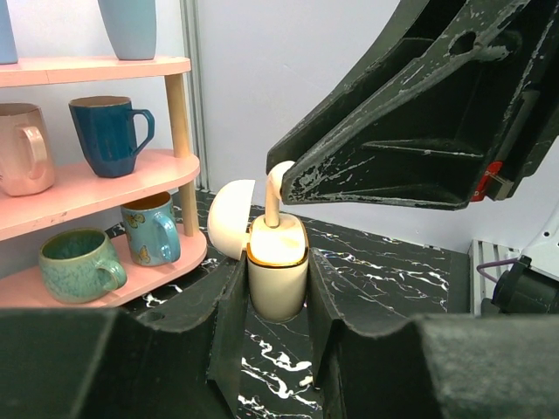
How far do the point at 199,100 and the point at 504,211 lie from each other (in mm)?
774

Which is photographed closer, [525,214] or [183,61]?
[183,61]

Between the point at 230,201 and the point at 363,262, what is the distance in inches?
23.53

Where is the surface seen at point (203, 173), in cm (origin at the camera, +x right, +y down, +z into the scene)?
(-22.5, -11.6, 100.0)

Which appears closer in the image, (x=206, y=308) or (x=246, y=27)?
(x=206, y=308)

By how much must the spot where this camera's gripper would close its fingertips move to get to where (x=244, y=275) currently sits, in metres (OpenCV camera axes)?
(-0.010, 0.001, -0.041)

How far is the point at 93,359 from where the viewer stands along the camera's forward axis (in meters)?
0.031

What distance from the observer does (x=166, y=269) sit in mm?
593

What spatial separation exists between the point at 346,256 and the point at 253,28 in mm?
550

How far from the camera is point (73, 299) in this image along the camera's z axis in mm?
498

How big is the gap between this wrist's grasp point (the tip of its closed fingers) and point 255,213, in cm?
70.2

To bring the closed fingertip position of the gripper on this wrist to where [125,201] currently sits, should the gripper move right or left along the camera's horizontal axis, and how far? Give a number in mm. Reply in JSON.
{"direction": "left", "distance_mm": 220}

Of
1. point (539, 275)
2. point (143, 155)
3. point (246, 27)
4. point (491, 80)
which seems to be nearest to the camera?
point (491, 80)

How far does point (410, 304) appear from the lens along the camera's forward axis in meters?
0.575

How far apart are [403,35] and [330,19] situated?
2.137 feet

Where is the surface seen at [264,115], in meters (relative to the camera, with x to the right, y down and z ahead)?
(-0.041, -0.242, 0.849)

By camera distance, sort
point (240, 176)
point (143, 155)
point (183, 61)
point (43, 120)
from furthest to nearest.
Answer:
point (240, 176), point (143, 155), point (183, 61), point (43, 120)

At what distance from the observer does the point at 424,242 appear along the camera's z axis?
0.812m

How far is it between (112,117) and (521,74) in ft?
1.611

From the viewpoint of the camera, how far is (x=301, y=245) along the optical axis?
0.123m

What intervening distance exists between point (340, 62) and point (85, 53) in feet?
1.631

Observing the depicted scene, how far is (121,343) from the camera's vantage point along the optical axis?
0.032 metres

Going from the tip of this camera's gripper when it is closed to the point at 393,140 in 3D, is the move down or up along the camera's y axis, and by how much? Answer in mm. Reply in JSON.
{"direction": "up", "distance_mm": 47}

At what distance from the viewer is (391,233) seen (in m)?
0.836

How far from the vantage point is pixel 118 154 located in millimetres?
507

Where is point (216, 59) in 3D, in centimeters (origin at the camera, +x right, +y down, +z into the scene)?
(-16.1, -38.1, 84.4)

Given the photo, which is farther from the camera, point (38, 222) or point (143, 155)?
point (143, 155)
